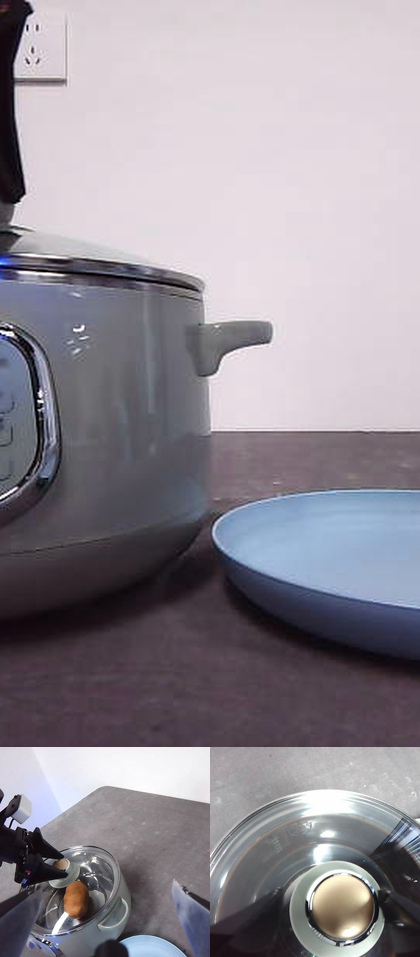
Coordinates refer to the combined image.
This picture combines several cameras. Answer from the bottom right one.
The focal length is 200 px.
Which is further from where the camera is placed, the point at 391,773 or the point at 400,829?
the point at 391,773

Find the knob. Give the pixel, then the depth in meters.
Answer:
(339, 908), 0.116 meters

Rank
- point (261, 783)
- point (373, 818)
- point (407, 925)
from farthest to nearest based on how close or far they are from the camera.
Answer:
point (261, 783)
point (373, 818)
point (407, 925)

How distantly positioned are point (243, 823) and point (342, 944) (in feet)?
0.433

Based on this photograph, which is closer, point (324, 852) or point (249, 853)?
point (249, 853)

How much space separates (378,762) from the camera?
1.280ft

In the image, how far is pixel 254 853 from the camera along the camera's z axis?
16.2 cm

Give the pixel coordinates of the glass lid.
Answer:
(319, 861)

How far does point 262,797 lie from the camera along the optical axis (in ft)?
1.205

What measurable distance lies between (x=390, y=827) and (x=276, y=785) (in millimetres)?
262

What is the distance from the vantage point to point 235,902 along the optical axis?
0.508 ft

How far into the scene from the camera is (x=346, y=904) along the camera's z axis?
0.383ft

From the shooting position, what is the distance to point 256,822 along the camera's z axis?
187mm

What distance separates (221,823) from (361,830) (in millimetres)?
260

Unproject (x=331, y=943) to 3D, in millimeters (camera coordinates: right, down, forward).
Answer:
(10, 53, 115)

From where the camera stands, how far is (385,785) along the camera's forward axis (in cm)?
37.5

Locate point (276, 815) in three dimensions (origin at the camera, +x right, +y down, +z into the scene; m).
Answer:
(-0.036, -0.035, 0.190)

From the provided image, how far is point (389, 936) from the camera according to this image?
10.7 centimetres

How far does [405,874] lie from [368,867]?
33 millimetres
